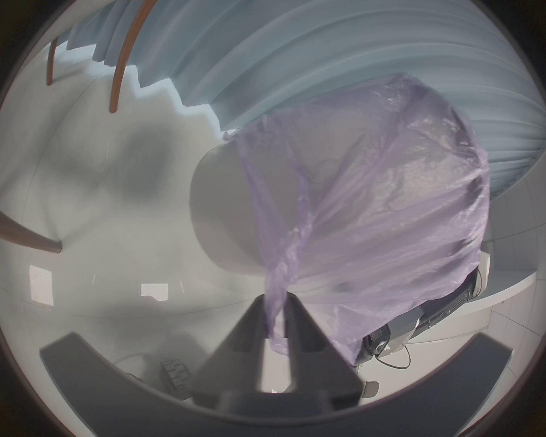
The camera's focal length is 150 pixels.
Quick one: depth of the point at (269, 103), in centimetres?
47.8 cm
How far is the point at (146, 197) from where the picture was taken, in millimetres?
351 mm
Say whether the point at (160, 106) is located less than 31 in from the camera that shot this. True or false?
true
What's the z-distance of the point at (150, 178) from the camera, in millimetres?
363 mm
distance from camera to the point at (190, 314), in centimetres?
40.4 cm
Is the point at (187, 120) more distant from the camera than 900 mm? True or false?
false
